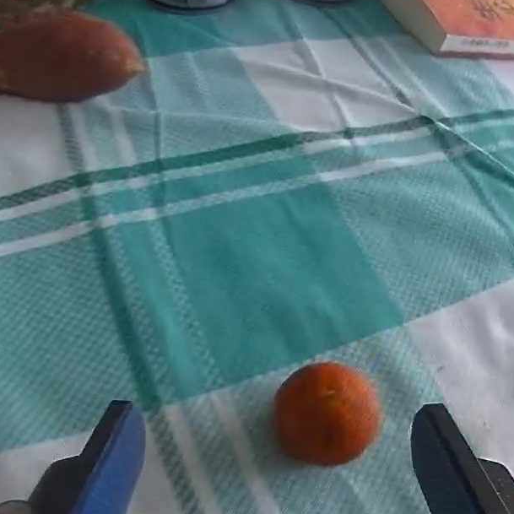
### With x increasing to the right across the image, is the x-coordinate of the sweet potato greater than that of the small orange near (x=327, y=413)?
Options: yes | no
no

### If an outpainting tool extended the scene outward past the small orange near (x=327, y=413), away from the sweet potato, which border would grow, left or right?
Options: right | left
right

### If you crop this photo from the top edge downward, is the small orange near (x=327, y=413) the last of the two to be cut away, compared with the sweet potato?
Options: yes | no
yes

